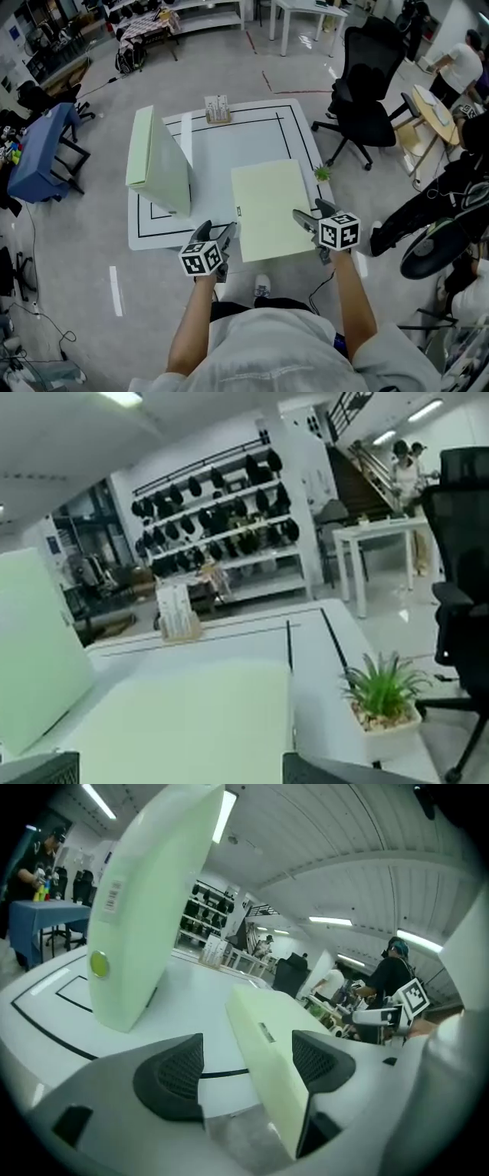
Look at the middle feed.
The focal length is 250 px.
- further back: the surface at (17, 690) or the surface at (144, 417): the surface at (144, 417)
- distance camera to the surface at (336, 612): 53.7 cm
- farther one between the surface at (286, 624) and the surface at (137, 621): the surface at (137, 621)
